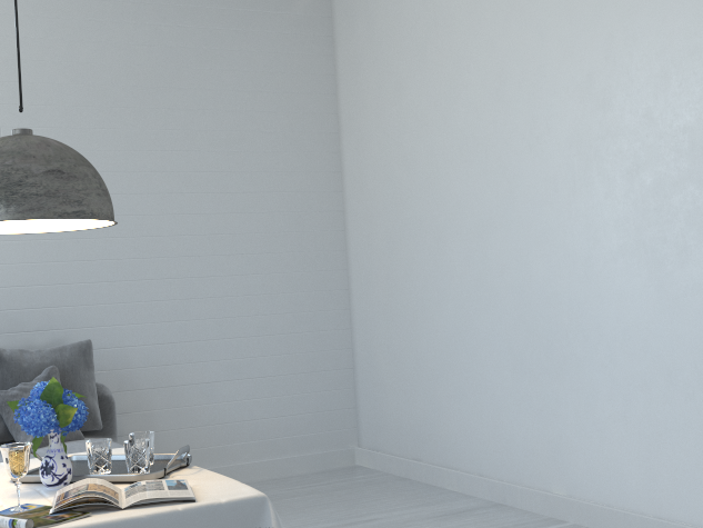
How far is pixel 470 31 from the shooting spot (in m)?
5.96

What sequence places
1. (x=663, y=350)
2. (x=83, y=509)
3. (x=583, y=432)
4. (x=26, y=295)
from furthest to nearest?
(x=26, y=295)
(x=583, y=432)
(x=663, y=350)
(x=83, y=509)

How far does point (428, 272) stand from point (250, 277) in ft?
4.45

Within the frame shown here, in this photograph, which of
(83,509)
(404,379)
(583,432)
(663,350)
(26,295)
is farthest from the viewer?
(404,379)

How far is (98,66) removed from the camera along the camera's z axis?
21.6ft

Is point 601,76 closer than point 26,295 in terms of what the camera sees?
Yes

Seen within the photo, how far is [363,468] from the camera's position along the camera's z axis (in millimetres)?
7199

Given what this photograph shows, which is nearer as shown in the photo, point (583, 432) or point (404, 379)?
point (583, 432)

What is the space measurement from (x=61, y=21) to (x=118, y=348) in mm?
2219

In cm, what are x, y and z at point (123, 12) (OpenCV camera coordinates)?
(-157, -173, 670)

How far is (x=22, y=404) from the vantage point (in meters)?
3.21

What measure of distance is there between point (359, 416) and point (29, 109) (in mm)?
3213

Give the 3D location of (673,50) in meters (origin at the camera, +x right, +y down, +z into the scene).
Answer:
(1.48, -0.98, 4.61)

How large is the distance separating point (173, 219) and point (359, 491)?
2233 mm

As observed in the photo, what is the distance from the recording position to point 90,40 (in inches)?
259

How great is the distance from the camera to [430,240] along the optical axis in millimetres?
6431

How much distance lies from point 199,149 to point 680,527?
157 inches

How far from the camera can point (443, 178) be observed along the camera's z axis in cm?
627

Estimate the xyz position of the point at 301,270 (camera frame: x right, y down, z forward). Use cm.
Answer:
(-37, 5, 725)

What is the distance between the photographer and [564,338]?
535cm

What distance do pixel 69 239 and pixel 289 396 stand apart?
1.94 m

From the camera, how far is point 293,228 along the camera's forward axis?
7237mm

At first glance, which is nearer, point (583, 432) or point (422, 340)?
point (583, 432)
